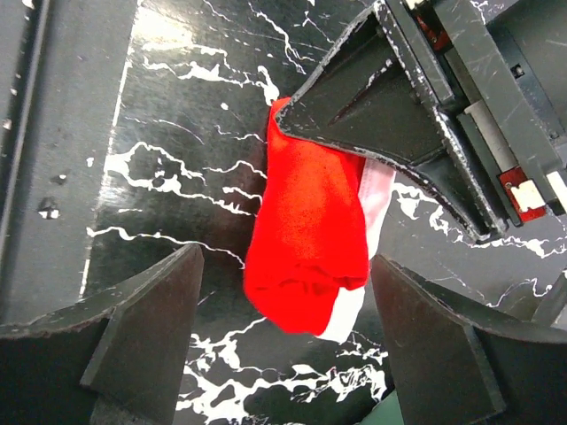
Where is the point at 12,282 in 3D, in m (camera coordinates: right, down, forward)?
(-0.146, 0.035, 0.182)

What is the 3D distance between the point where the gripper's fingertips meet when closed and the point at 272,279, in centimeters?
1.7

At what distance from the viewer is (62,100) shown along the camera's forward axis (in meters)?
0.18

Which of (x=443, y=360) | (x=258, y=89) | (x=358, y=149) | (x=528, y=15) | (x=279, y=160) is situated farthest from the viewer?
(x=258, y=89)

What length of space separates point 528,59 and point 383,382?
0.23 metres

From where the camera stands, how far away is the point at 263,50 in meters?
0.20

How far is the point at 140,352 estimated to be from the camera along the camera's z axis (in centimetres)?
8.9

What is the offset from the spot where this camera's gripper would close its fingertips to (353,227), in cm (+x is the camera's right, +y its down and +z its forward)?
(3.4, -1.4, 1.9)

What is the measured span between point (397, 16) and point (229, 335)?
18.7 cm

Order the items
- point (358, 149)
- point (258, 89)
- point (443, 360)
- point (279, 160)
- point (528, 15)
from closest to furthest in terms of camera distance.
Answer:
point (443, 360) → point (528, 15) → point (358, 149) → point (279, 160) → point (258, 89)

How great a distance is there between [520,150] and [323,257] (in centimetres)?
8.6

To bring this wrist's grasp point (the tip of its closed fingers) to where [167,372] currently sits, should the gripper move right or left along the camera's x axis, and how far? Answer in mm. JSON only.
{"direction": "left", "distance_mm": 36}

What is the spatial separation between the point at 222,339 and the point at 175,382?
0.10 metres

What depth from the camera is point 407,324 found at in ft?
0.33

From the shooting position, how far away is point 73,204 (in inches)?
7.31

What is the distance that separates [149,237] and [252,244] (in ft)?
0.20

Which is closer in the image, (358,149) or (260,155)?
(358,149)

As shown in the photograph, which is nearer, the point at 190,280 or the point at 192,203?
the point at 190,280

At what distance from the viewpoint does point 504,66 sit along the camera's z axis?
11.0cm

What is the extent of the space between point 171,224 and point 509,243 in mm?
284

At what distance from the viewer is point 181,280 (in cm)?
12.2

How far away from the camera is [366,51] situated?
15.1 cm

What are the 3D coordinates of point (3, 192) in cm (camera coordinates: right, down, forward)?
(-14.0, -1.2, 17.0)

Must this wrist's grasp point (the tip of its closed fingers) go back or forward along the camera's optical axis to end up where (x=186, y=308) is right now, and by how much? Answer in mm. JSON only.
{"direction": "back", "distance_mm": 21}

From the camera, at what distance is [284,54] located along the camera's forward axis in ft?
0.68

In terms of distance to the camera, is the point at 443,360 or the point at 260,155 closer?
the point at 443,360

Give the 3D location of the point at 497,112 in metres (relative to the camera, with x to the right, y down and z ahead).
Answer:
(0.069, -0.034, 0.113)
